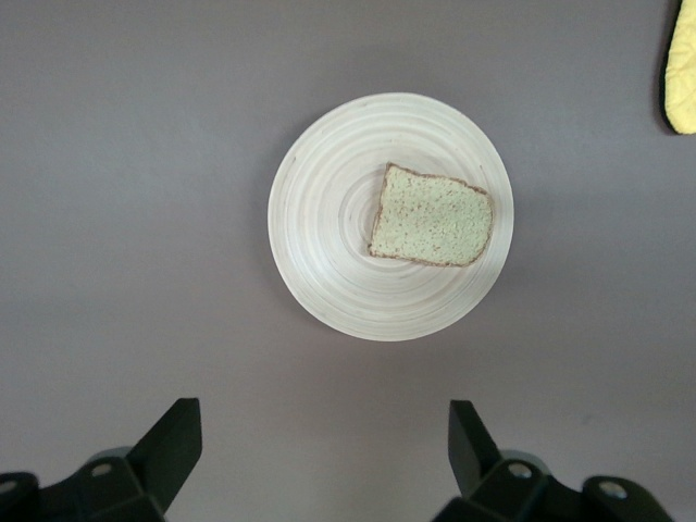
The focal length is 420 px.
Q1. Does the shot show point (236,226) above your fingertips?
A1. Yes.

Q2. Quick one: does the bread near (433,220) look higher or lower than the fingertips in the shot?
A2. Higher.

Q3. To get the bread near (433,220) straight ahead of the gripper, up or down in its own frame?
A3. Up.

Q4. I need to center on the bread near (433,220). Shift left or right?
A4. Right.

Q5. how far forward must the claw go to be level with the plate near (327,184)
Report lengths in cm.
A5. About 37.2 cm.

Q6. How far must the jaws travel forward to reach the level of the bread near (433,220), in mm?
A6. About 371 mm.

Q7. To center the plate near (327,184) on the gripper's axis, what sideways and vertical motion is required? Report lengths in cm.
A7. Left by 2.0 cm / up by 13.1 cm.

